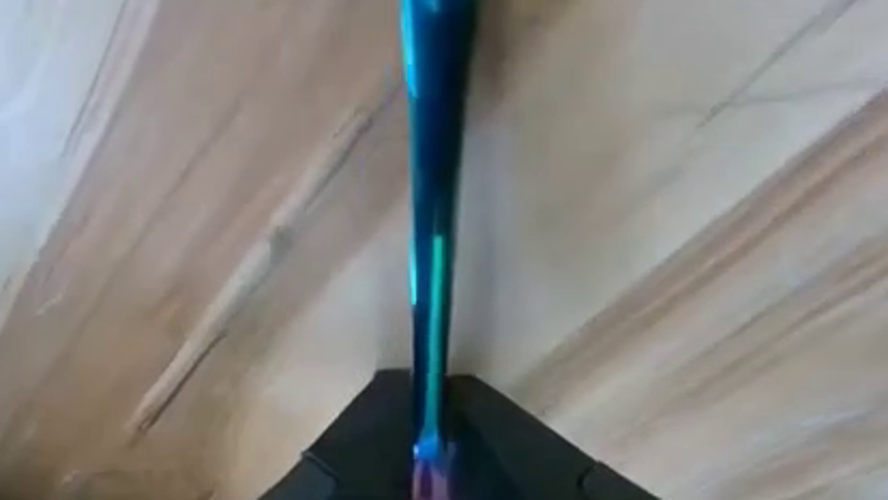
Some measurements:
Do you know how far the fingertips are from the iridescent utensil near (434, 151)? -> 0.044 metres
